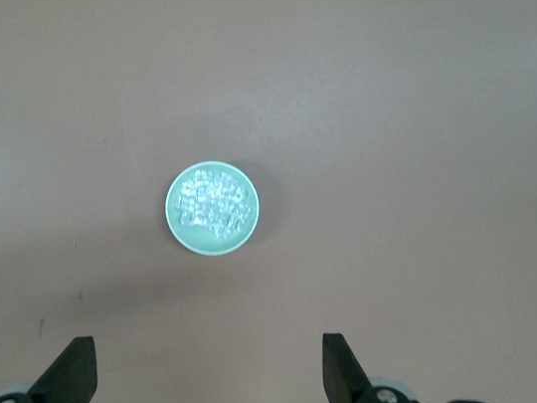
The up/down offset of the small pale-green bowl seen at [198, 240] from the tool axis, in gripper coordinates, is 0.047 m down.
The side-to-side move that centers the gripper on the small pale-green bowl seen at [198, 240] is 0.040 m left.
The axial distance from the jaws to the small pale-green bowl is 0.415 m.
